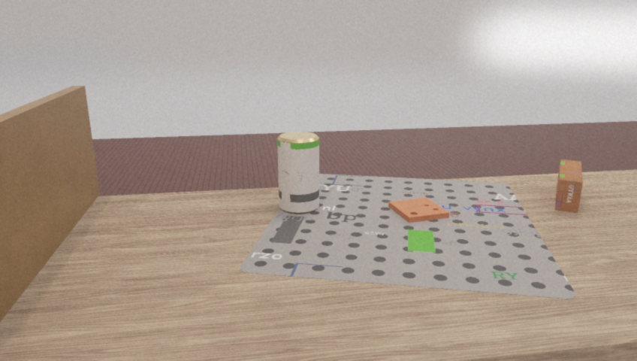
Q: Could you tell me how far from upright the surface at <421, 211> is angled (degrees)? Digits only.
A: 89
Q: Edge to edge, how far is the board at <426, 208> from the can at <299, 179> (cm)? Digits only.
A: 12
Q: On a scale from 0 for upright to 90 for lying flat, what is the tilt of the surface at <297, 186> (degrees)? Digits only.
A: 0
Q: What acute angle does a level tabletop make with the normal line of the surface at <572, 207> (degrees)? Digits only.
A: 0
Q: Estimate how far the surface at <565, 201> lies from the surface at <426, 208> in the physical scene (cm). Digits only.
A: 23
